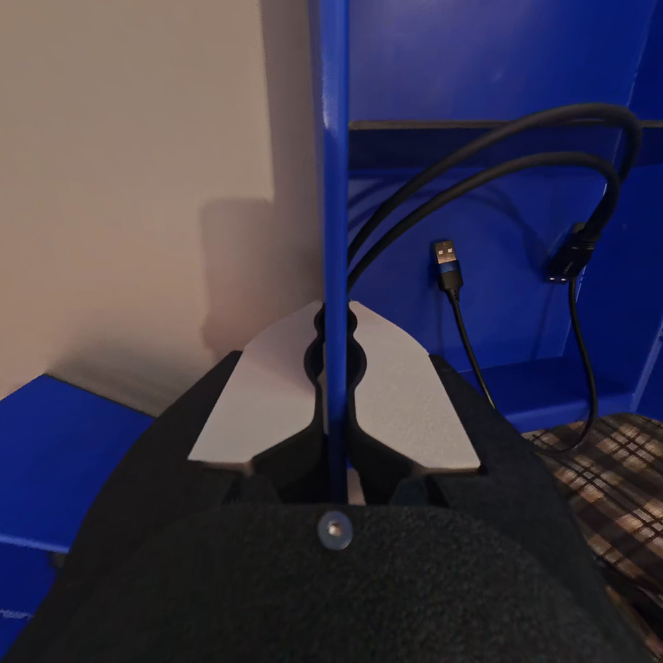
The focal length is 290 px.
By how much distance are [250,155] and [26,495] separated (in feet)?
0.68

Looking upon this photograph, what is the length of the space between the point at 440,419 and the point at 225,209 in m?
0.17

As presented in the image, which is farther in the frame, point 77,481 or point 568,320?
point 568,320

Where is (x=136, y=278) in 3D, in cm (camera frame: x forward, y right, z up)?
(19.0, -12.3, 3.4)

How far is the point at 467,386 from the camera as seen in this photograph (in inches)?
3.26

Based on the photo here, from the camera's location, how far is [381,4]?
126mm

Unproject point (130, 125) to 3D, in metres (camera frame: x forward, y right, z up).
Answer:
(0.154, -0.104, 0.107)

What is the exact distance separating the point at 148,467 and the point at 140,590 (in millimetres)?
24

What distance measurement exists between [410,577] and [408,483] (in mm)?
17

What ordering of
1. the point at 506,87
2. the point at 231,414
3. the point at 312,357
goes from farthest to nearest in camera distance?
1. the point at 506,87
2. the point at 312,357
3. the point at 231,414

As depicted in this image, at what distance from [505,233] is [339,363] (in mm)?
161

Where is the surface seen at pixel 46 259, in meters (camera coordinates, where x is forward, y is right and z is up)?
(0.178, -0.168, 0.043)

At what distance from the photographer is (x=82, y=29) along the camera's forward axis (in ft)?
0.45

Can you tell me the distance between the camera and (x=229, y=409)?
7.6 centimetres

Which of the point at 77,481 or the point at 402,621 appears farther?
the point at 77,481

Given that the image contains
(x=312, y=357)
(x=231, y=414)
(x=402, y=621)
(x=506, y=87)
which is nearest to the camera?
(x=402, y=621)

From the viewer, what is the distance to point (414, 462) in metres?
0.06

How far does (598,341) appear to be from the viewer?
0.640 feet

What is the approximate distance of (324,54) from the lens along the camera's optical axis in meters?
0.05

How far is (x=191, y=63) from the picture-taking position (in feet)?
0.48

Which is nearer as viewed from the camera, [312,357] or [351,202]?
[312,357]

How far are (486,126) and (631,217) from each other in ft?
0.45

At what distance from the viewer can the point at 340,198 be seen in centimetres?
6.2
